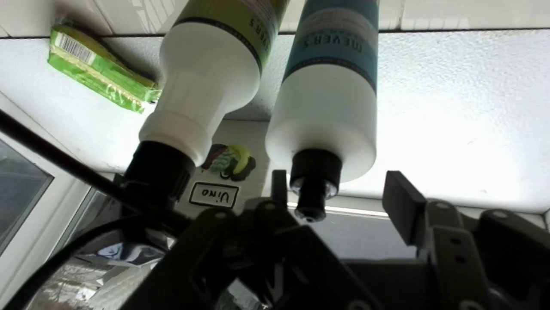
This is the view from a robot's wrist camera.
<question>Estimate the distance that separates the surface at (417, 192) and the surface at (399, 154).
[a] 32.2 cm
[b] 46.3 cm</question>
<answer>[a]</answer>
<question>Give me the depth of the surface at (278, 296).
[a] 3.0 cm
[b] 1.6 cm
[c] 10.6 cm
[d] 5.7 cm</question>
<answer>[c]</answer>
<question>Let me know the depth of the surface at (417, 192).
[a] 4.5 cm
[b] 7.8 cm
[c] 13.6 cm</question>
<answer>[c]</answer>
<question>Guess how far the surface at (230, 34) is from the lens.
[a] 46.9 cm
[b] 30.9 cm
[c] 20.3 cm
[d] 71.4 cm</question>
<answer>[c]</answer>
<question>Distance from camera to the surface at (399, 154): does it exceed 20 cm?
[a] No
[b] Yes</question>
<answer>[b]</answer>
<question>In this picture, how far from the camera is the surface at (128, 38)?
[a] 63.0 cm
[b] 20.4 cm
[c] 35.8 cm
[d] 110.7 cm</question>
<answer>[c]</answer>
